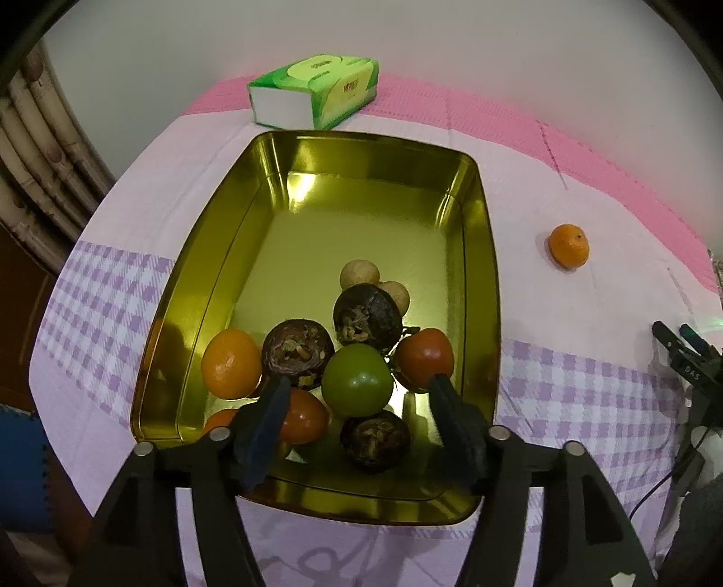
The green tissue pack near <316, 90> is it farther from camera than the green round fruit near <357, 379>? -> yes
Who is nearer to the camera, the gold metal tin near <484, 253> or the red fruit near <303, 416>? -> the red fruit
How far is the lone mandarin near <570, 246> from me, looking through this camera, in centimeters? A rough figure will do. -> 18 centimeters
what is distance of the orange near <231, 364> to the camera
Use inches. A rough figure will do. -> 5 inches
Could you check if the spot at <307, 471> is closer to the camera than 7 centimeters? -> no
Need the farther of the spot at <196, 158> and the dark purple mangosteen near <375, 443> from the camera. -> the spot at <196, 158>
